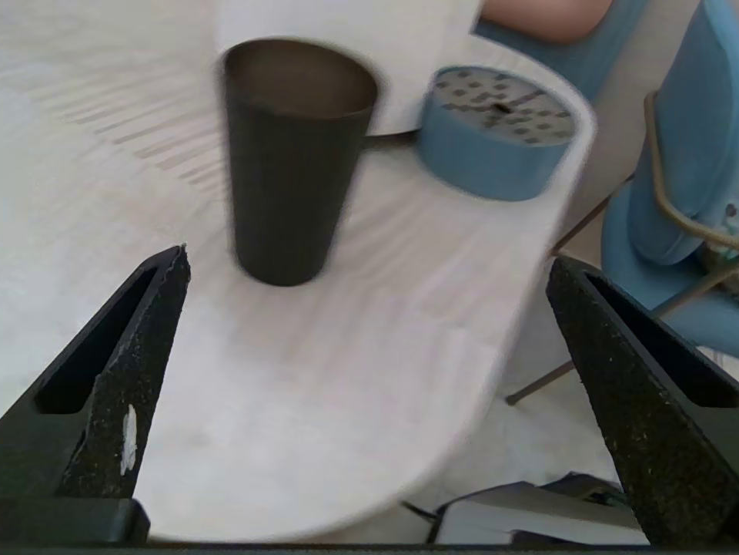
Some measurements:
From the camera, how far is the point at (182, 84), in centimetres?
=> 42.8 cm from the camera.
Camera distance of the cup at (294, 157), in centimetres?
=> It's about 22.4 cm away.
